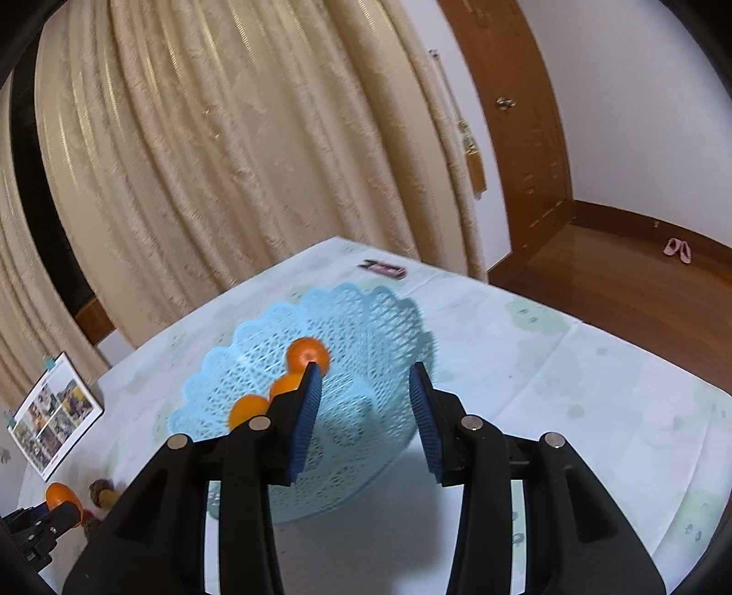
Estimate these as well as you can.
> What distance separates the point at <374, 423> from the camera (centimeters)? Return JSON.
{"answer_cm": 18.5}
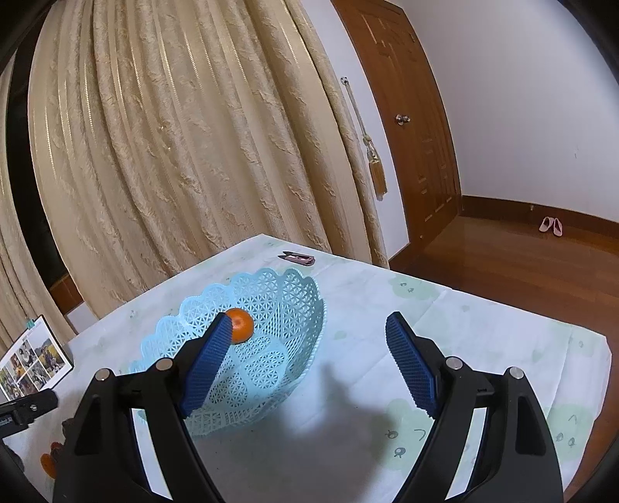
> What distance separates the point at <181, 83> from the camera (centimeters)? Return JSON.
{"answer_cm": 59.1}
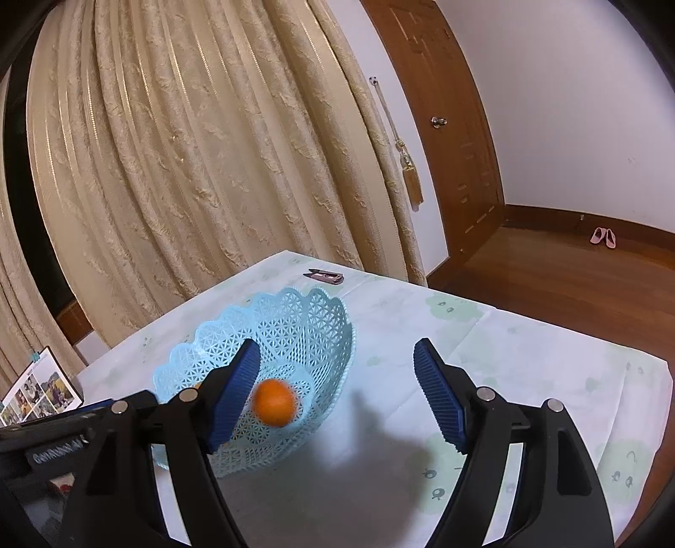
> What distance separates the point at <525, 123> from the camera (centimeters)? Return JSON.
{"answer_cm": 132.8}
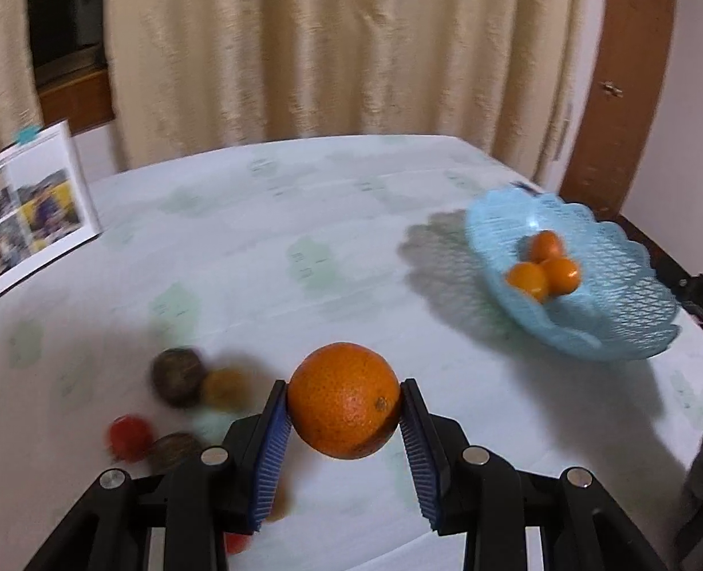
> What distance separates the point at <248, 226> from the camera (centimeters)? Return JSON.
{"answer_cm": 33.5}
